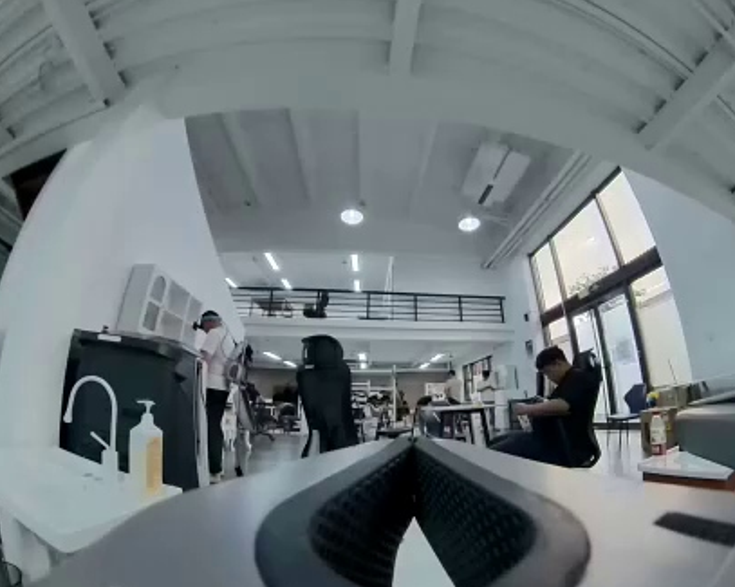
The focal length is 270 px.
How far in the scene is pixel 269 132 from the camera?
17.694 ft

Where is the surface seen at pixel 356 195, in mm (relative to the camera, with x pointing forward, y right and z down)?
(6994, -316, -2540)

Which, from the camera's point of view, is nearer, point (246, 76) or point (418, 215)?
point (246, 76)

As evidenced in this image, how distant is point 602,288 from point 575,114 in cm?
417.0

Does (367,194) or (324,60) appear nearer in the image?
(324,60)

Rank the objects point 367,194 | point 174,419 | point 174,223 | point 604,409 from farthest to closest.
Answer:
1. point 367,194
2. point 604,409
3. point 174,223
4. point 174,419

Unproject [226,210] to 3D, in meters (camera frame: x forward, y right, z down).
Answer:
(7.230, -3.922, -2.294)

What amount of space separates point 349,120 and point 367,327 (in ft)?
15.470

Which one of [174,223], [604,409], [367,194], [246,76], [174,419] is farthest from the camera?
[367,194]

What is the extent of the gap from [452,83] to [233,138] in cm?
554.5

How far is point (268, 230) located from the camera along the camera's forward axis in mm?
7259

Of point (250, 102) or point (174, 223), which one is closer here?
point (250, 102)

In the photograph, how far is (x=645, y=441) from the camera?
202.5 cm

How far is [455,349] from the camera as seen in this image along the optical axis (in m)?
7.374

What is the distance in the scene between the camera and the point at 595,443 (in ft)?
4.186

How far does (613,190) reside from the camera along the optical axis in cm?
373.4

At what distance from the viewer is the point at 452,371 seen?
24.386ft

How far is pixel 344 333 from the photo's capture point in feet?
22.103

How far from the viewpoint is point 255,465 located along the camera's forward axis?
330.1cm

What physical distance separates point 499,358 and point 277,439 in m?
6.145

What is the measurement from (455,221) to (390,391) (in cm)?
504.2

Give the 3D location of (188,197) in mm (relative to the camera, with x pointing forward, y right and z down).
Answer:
(3053, -2196, -1165)

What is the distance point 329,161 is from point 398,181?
5.555 ft
